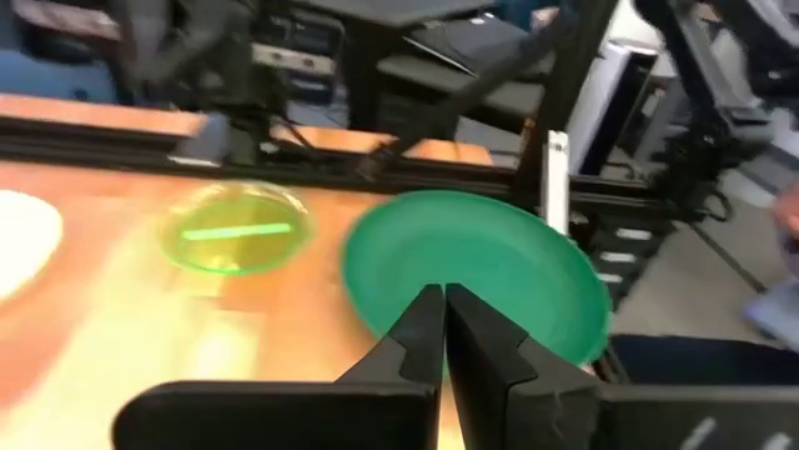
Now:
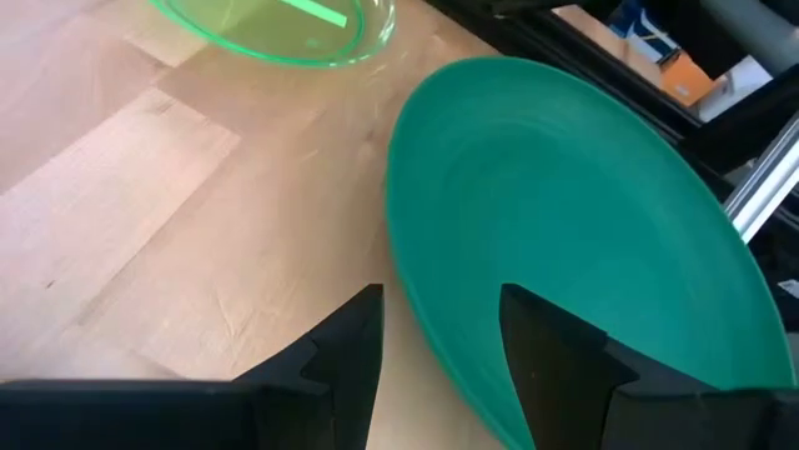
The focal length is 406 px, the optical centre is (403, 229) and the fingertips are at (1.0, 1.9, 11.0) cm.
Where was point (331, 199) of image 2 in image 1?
[325, 320]
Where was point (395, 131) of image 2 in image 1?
[343, 269]
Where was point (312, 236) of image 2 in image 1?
[325, 342]
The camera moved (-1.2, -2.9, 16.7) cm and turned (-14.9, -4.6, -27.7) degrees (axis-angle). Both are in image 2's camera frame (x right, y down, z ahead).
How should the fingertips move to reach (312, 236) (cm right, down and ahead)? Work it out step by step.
In image 1: (325, 342)
Lens distortion: small
Corrected for the turn = (325, 342) rotated by (14.9, 4.6, 27.7) degrees = (342, 198)
Parallax in y = 198 − 236 = -38 px
Pixels from centre = 198 − 229 = -31 px
Depth = (focal length × move down − pixels from centre × move ahead) / parallax = (406 × (-2.9) − (-31) × 16.7) / (-38) = (-1177.4 − (-517.7)) / (-38) = -659.7 / (-38) = 17.4 cm
Right of the camera = (x − centre x) × depth / focal length = (312 − 403) × 17.4 / 406 = -3.9 cm
Down from the camera = (y − centre y) × depth / focal length = (236 − 229) × 17.4 / 406 = 0.3 cm
From the fingertips = (right, down, depth) − fingertips = (-3.9, 0.3, 17.4) − (1.0, 1.9, 11.0) = (-4.9, -1.6, 6.4) cm
Would closing now pinch that exact spot? no
